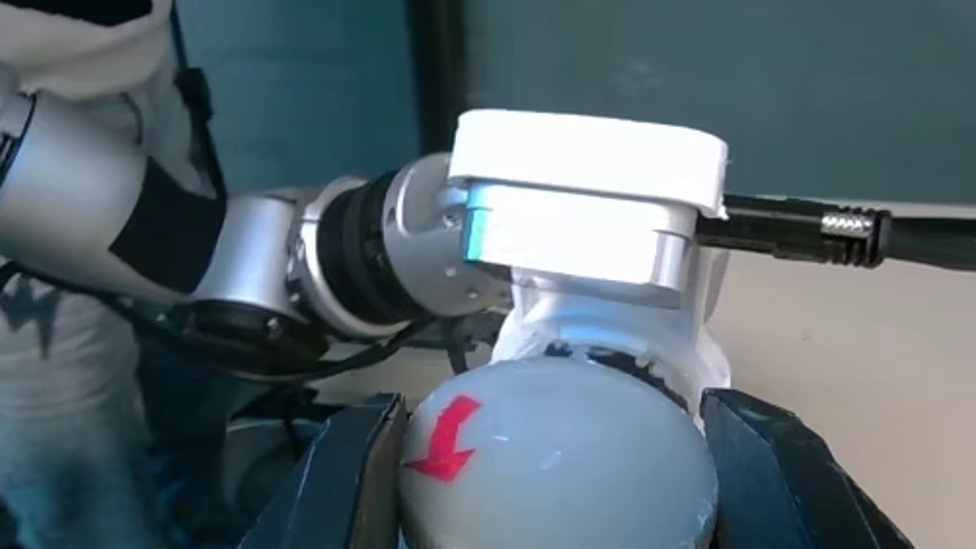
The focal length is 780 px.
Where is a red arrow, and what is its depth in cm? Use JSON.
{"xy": [443, 462], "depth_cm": 12.1}
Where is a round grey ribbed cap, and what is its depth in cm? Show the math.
Pixel: (560, 489)
Endpoints: (402, 494), (715, 494)
Span in pixels = 715 - 402 = 313 px
Physical span: about 4.9 cm
Depth = focal length * physical span / span in pixels = 780 * 4.9 / 313 = 12.2 cm
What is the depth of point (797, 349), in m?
0.52
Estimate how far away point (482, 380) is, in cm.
13.5
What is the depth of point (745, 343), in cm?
52.8
